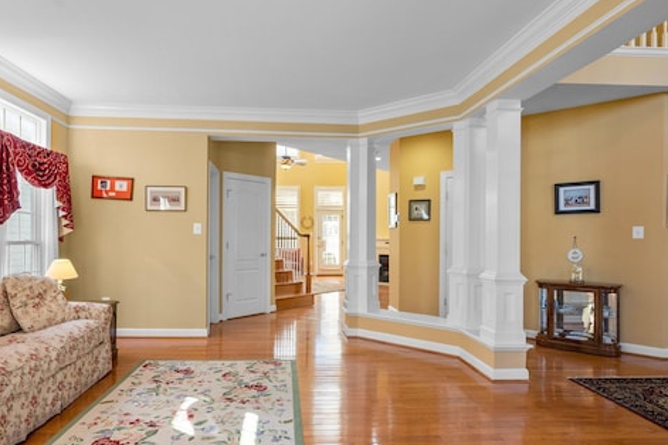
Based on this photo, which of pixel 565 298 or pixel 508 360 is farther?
pixel 565 298

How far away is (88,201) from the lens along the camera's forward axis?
5203mm

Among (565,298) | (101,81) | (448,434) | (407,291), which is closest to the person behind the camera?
(448,434)

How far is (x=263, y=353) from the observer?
478 centimetres

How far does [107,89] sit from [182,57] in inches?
54.5

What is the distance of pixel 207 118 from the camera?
545cm

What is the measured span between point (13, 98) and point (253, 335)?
11.8 ft

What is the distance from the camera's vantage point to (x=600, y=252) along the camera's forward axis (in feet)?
17.5

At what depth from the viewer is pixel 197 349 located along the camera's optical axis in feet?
16.0

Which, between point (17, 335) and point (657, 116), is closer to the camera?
point (17, 335)

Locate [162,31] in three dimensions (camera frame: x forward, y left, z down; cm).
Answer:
(340, 130, -143)

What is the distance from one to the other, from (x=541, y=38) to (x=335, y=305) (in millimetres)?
5871

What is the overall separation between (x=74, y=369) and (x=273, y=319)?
3.75 m

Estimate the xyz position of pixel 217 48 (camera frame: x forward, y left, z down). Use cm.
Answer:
(371, 96, -142)

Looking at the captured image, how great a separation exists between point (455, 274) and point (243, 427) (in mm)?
2904

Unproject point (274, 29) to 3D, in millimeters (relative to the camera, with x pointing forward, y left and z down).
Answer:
(3386, 447, -1423)

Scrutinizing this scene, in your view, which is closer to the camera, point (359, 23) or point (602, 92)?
point (359, 23)

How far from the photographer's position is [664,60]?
4.80 meters

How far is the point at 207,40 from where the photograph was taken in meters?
3.56

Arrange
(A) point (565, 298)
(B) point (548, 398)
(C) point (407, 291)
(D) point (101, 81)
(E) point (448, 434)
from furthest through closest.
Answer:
(C) point (407, 291) > (A) point (565, 298) > (D) point (101, 81) > (B) point (548, 398) > (E) point (448, 434)

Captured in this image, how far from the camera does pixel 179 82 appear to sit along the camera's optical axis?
4.52 meters

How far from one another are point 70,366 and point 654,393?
179 inches

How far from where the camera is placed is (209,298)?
581 cm
